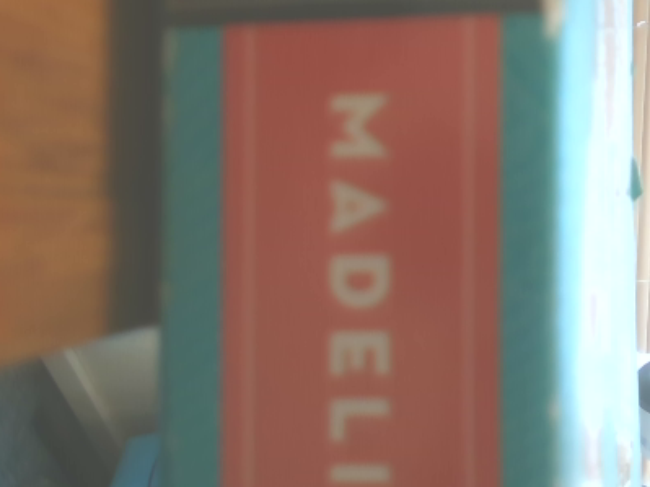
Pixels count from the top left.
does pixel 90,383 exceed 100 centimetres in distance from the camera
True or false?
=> True
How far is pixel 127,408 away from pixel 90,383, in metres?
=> 0.092 metres
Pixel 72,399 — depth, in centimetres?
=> 205.8 centimetres
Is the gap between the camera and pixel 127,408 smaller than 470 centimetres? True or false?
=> True
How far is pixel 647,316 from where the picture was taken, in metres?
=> 1.460 metres
